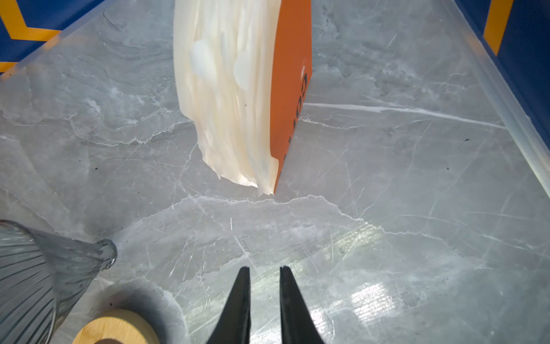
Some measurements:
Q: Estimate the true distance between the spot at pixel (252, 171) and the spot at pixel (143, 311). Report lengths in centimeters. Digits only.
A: 20.9
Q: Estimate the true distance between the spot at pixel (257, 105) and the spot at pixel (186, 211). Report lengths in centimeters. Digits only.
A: 16.3
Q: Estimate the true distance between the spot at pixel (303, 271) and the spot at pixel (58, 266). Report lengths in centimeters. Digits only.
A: 20.5
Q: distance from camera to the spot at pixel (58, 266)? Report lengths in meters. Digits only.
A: 0.147
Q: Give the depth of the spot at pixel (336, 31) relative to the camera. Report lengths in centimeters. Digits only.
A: 20.4
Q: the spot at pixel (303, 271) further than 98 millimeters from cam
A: yes
